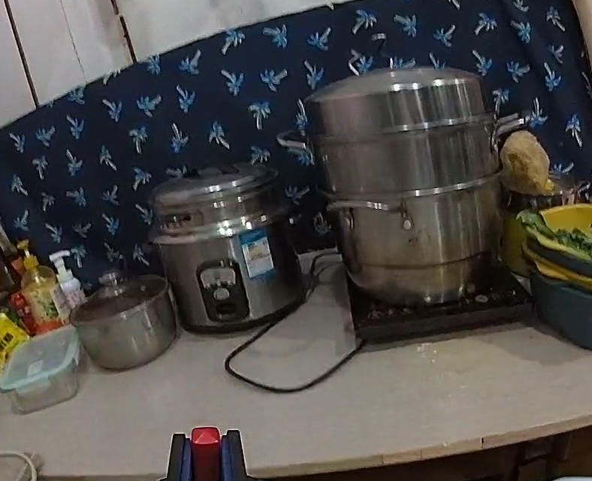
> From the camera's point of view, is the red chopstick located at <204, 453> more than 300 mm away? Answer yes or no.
no
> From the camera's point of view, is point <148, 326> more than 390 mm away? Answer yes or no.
yes
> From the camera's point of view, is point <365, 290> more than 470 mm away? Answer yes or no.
yes
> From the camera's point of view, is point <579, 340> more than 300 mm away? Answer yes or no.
yes
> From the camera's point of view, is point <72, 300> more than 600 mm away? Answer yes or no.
yes
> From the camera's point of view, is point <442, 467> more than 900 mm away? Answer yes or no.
no
